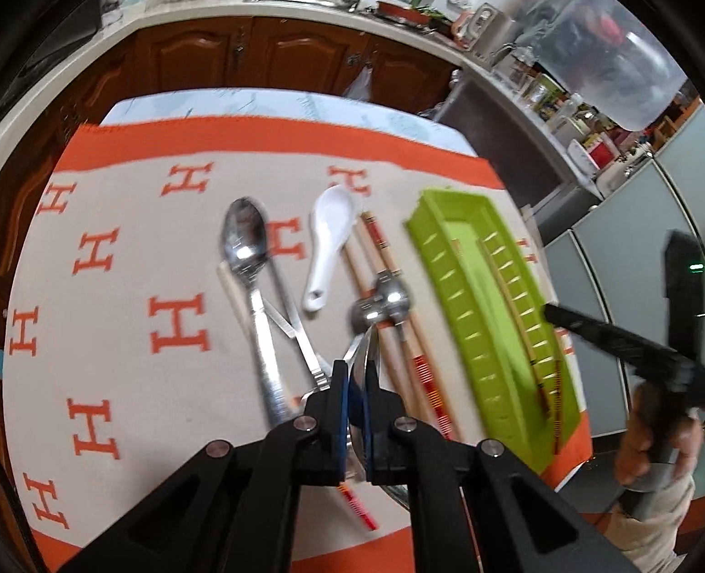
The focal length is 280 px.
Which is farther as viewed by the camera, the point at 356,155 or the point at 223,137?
the point at 356,155

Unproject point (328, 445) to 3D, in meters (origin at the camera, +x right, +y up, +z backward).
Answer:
(-0.007, -0.046, -0.071)

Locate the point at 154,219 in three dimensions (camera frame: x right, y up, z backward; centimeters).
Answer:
(-17.7, 6.2, -20.0)

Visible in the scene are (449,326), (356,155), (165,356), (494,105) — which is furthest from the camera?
(494,105)

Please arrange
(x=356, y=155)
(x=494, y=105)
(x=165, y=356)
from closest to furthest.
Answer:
1. (x=165, y=356)
2. (x=356, y=155)
3. (x=494, y=105)

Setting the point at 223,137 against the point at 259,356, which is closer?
the point at 259,356

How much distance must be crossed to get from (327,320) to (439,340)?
0.342 feet

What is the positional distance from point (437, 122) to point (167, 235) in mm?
1061

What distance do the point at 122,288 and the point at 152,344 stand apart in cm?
5.7

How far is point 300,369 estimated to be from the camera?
19.2cm

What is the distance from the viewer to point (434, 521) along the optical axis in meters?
0.041

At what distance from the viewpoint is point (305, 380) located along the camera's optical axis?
0.189m

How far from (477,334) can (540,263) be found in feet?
0.798

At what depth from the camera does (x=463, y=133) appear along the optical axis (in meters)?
0.828

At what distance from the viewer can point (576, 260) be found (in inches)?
21.73

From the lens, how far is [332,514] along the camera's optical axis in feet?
0.487

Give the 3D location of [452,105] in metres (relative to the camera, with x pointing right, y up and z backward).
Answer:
(0.375, 0.680, -0.840)

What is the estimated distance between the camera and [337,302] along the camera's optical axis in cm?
22.6

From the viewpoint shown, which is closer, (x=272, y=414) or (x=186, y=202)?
(x=272, y=414)

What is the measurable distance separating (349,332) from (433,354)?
0.259 ft

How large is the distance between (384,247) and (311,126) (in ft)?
0.677

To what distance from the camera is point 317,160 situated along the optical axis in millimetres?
296

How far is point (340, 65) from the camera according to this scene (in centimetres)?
71.1
